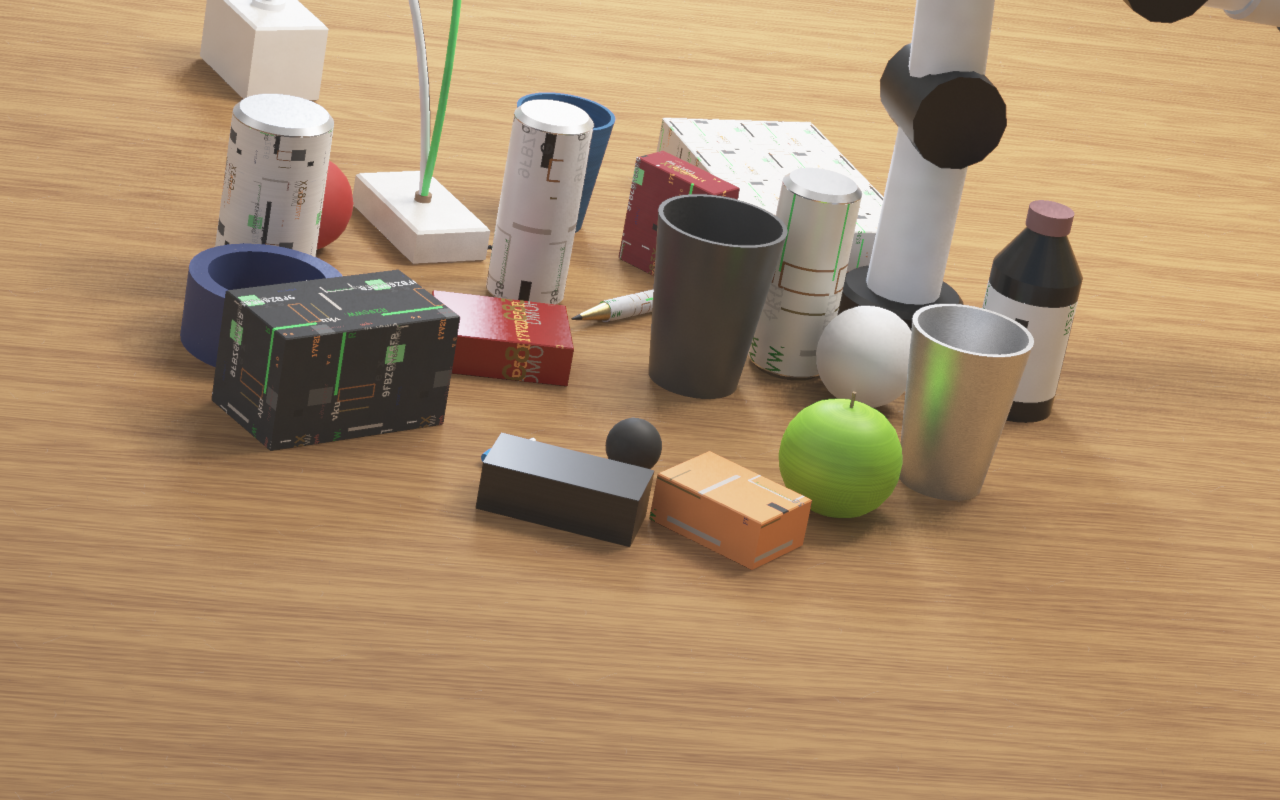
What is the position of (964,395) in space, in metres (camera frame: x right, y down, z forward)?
(0.200, -0.003, 2.272)

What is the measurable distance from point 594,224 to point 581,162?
7.77 inches

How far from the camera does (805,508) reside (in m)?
2.20

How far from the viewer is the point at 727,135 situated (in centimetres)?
268.8

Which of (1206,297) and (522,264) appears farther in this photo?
(1206,297)

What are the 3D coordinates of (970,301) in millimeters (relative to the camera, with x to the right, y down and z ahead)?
(235, -70, 2616)

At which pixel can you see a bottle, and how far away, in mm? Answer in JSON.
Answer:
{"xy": [1038, 301], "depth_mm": 2402}

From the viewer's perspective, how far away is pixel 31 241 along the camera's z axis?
243.5 centimetres

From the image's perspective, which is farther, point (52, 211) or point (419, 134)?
point (419, 134)

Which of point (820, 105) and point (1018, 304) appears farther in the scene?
point (820, 105)

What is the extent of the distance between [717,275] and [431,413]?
0.21m

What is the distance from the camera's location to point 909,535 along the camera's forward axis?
2257 millimetres

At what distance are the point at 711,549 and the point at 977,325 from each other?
25.6 cm

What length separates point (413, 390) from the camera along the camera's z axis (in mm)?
2260

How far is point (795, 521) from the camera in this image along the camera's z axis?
219.9 cm

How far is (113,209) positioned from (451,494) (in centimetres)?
43.3

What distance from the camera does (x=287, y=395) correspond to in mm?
2202

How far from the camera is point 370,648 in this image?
201.7cm
